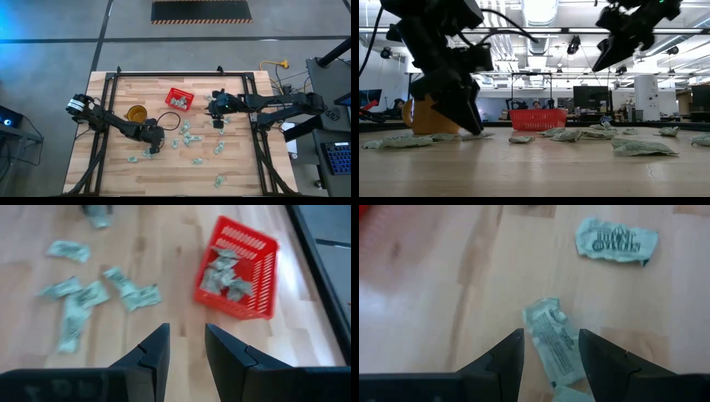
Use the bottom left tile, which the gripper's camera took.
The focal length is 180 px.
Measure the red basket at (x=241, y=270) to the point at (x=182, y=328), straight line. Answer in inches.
About 6.2 inches apart.
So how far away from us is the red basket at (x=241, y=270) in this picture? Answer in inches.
Around 12.7 inches.
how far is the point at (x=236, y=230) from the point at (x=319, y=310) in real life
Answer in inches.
The distance is about 8.5 inches.
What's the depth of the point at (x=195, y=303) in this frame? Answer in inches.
11.0 inches.
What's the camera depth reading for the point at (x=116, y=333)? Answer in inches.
I'd say 9.4 inches.
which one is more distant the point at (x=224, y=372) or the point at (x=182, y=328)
Looks like the point at (x=182, y=328).
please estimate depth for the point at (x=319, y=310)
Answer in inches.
12.9 inches or so.
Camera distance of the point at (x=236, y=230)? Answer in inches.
Depth: 11.7 inches.
